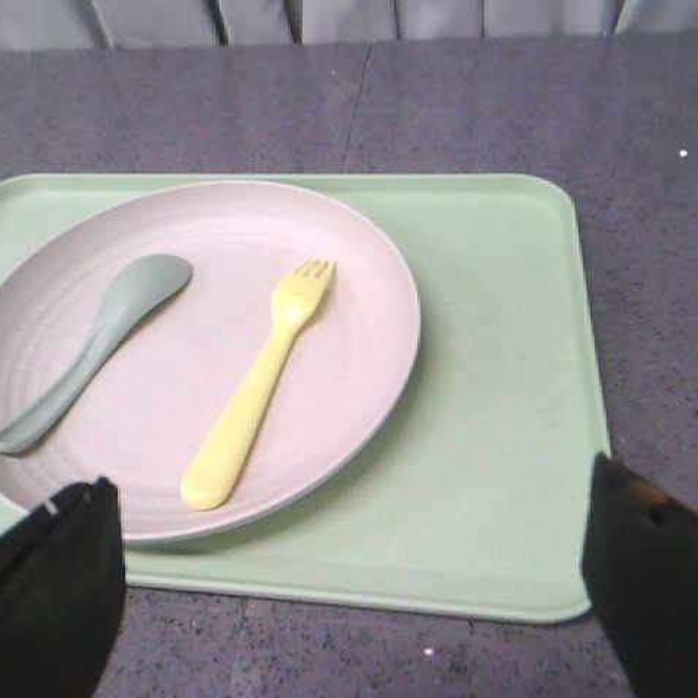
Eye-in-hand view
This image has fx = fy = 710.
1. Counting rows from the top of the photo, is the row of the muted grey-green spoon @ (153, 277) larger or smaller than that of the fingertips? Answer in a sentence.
The row number is smaller for the muted grey-green spoon @ (153, 277).
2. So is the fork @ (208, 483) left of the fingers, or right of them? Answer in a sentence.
Relative to my fingers, the fork @ (208, 483) is on my left.
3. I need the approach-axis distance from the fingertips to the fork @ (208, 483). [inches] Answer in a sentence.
Ignoring sideways offset, the fork @ (208, 483) is ahead of the fingertips along the approach axis by 6.8 inches.
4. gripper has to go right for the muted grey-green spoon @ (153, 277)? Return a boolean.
False
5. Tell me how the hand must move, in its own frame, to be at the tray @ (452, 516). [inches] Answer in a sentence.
Move 1.8 inches to the right, 4.2 inches down and 6.2 inches forward.
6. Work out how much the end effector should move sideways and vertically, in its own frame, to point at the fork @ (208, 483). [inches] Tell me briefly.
Shift 2.3 inches to the left and 4.0 inches down.
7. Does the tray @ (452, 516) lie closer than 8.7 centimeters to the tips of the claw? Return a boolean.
False
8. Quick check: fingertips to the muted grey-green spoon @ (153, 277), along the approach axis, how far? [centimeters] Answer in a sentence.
Looking down the gripper's axis, the fingertips are behind the muted grey-green spoon @ (153, 277) by 28.2 centimeters.
